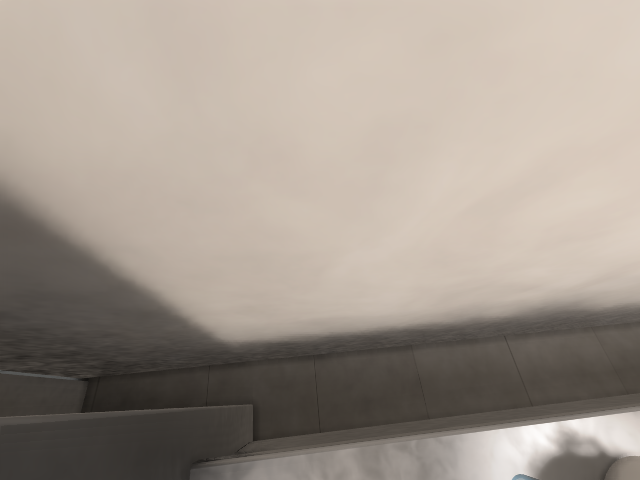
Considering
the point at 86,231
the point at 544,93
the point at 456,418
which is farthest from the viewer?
the point at 456,418

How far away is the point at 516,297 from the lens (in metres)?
0.977

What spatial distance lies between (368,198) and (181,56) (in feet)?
0.863

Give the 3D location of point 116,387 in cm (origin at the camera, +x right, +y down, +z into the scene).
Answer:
(-111.9, 81.1, 157.8)

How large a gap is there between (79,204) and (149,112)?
185 millimetres

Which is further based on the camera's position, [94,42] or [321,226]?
[321,226]

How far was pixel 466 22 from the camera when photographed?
217 millimetres

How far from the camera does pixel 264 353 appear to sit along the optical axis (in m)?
1.476

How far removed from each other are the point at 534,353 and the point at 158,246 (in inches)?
84.71

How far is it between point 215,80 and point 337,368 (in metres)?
1.693

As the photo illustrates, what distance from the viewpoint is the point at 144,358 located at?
1266mm

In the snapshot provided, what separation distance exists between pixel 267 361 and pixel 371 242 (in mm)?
1413

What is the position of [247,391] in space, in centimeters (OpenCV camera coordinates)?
(-40.3, 84.2, 159.4)

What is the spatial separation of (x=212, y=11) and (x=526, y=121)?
31.6cm

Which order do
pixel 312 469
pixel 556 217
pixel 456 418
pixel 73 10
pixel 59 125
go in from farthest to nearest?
pixel 456 418
pixel 312 469
pixel 556 217
pixel 59 125
pixel 73 10

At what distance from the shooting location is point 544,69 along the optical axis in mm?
256

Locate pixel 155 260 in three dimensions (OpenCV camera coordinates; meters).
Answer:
(-0.283, 0.035, 0.493)

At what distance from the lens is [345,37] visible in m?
0.217

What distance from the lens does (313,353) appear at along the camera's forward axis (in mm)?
1651

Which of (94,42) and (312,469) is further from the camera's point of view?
(312,469)

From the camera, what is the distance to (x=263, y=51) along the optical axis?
8.67 inches

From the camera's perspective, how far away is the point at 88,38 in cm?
20.1
